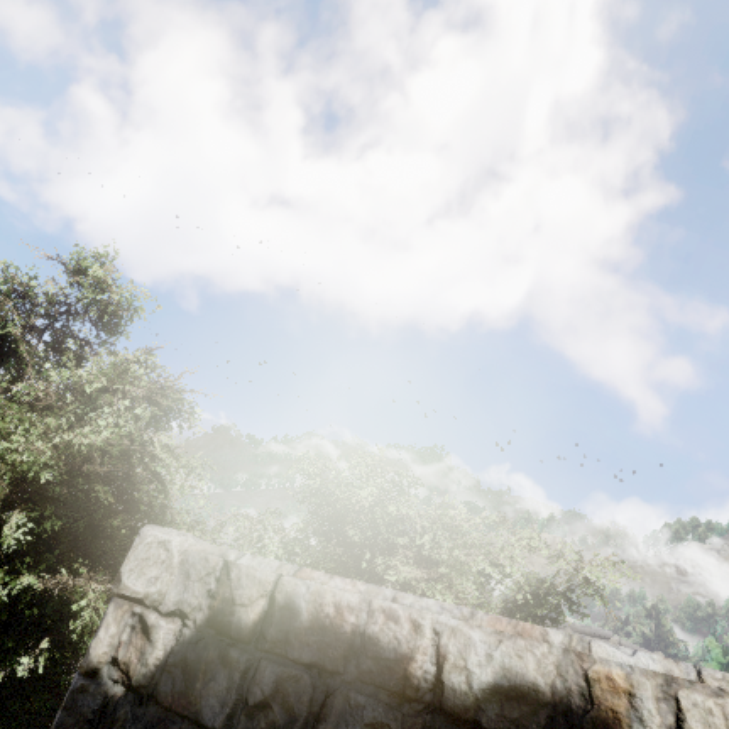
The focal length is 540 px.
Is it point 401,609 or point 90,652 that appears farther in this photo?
point 90,652

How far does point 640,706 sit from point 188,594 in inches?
96.4

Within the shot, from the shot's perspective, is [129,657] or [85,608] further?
[85,608]

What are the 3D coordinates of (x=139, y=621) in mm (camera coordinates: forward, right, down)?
(3407, -1369, 1563)

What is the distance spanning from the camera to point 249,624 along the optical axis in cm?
313

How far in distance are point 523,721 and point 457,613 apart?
1.69 ft

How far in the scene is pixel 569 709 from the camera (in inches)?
94.5

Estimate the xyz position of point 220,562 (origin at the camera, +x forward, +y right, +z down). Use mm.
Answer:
(3415, -884, 1215)

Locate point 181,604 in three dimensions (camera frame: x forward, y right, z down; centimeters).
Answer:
(336, -110, 144)

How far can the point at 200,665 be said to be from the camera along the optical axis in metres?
3.12

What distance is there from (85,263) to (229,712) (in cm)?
629

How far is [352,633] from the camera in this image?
9.52ft

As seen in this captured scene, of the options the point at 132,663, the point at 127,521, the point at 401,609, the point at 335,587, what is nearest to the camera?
the point at 401,609

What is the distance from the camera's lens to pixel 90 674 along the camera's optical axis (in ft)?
11.0

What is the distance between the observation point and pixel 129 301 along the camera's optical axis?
7.67 metres

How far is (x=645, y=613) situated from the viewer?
2602 inches

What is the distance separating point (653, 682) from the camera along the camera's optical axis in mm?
2339

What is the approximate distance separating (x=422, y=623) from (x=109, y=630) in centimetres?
200

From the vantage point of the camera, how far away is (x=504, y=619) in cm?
272

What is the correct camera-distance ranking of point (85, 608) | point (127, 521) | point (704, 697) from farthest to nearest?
1. point (127, 521)
2. point (85, 608)
3. point (704, 697)

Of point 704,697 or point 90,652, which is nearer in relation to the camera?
point 704,697

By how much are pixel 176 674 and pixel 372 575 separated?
31.5 feet

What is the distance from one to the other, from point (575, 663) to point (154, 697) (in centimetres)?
225
